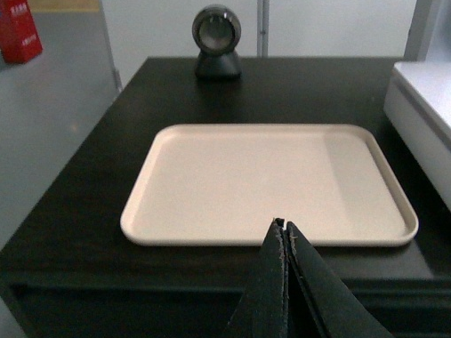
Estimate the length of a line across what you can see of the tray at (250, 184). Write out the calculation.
True span ≈ 30.8 cm
Endpoints: (135, 184), (399, 185)
Span in pixels = √((399 − 135)² + (185 − 184)²) = 264 px
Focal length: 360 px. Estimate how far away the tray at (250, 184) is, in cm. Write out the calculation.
Depth = focal length × true span ÷ span in pixels = 360 × 30.8 ÷ 264 = 42.0 cm
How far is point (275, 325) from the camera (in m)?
0.07
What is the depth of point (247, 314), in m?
0.07
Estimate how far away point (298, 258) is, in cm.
8.2
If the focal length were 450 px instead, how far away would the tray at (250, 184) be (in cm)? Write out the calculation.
Depth = focal length × true span ÷ span in pixels = 450 × 30.8 ÷ 264 = 52.5 cm
